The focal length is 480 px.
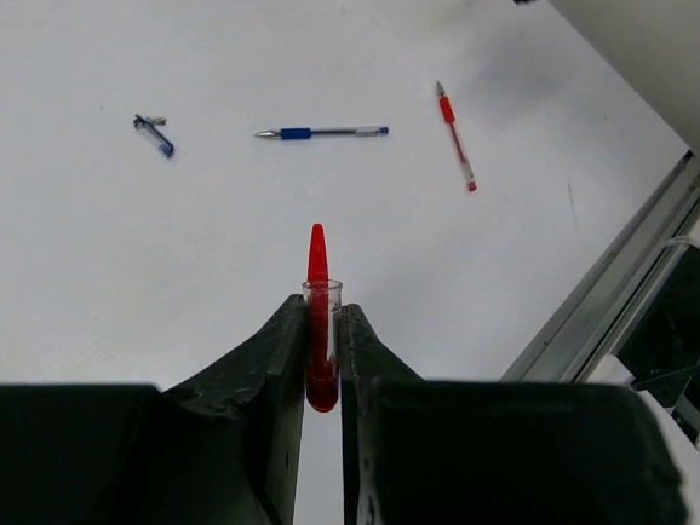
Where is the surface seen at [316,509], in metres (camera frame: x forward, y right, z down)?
(0.359, -0.025, 0.187)

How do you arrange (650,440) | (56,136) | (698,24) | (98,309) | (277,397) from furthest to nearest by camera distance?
1. (698,24)
2. (56,136)
3. (98,309)
4. (277,397)
5. (650,440)

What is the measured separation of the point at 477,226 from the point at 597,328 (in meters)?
0.167

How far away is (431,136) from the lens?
0.511 meters

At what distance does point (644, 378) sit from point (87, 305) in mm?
515

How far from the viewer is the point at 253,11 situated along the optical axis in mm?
497

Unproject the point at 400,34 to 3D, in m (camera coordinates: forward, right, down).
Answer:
(0.549, 0.058, -0.266)

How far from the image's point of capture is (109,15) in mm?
446

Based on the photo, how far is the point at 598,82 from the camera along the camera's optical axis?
24.57 inches

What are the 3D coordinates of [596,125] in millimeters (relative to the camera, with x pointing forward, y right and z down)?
(595, 309, -173)

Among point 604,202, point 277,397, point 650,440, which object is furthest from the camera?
point 604,202

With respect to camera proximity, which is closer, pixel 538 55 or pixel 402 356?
pixel 402 356

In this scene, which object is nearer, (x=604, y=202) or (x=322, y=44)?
(x=322, y=44)

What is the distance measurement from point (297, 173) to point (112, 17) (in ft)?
0.769

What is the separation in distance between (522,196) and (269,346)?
0.475 metres

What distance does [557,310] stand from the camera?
485 millimetres

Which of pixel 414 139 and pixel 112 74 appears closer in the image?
pixel 112 74

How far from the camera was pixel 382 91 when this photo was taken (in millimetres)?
511

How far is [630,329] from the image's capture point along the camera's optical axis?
494 mm

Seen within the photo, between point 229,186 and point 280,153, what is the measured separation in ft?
0.201

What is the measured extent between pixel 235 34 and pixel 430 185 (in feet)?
0.831

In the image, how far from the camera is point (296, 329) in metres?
0.116

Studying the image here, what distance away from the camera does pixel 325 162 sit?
1.513 feet
